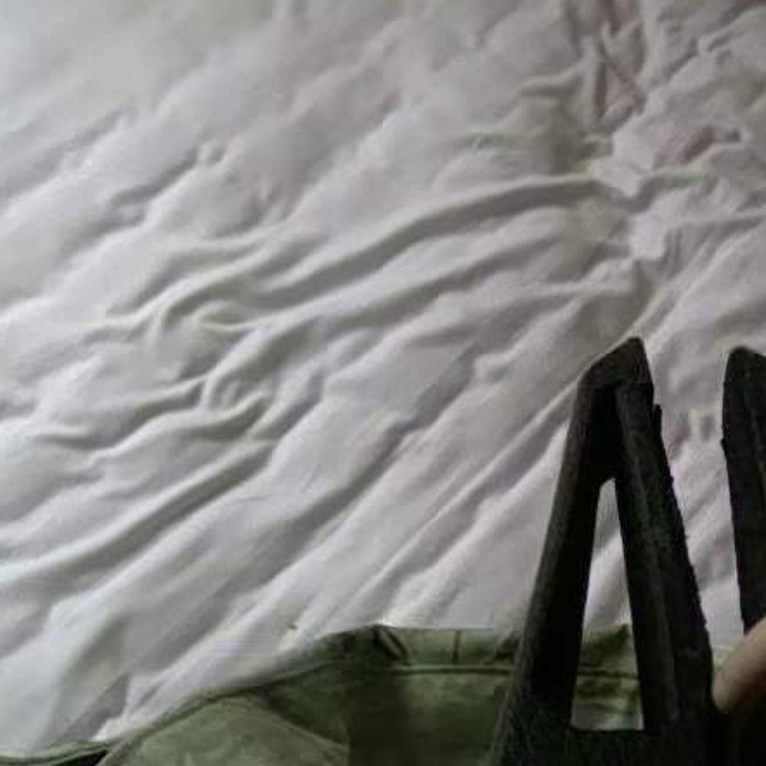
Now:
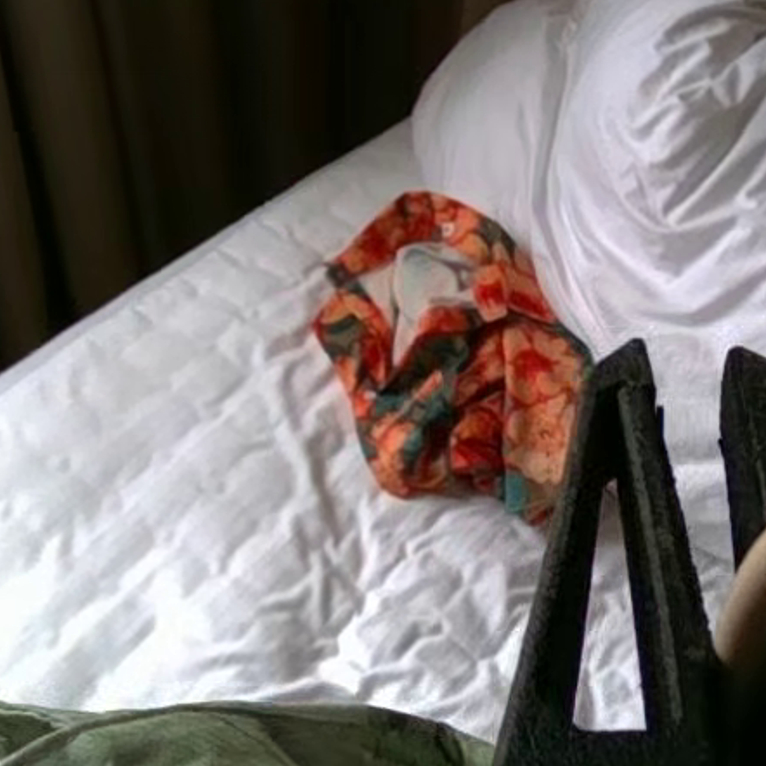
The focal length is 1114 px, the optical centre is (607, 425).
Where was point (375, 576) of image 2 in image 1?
[659, 72]
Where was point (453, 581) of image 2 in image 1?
[756, 85]
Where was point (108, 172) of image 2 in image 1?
out of view
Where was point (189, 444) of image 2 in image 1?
out of view
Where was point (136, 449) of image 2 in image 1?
out of view
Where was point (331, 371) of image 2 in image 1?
out of view
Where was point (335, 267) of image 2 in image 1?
out of view
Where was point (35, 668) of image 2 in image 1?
[266, 132]
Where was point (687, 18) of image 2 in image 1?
out of view
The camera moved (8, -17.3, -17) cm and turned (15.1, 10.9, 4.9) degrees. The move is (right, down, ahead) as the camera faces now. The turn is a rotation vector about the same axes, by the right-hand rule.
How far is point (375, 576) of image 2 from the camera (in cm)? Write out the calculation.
Match in image 1: (659, 72)
Lens distortion: small
Corrected for the turn = (659, 72) rotated by (-15.1, -10.9, -4.9) degrees = (430, 381)
Parallax in y = 381 - 576 = -195 px
Pixels from centre = 381 - 425 = -44 px
Depth = (focal length * move down - pixels from centre * move ahead) / parallax = (1114 * (-17.3) - (-44) * (-17)) / (-195) = (-19272.2 - 748) / (-195) = -20020.2 / (-195) = 102.7 cm
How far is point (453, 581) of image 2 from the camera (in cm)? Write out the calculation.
Match in image 1: (756, 85)
Lens distortion: small
Corrected for the turn = (756, 85) rotated by (-15.1, -10.9, -4.9) degrees = (524, 388)
Parallax in y = 388 - 581 = -193 px
Pixels from centre = 388 - 425 = -37 px
Depth = (focal length * move down - pixels from centre * move ahead) / parallax = (1114 * (-17.3) - (-37) * (-17)) / (-193) = (-19272.2 - 629) / (-193) = -19901.2 / (-193) = 103.1 cm
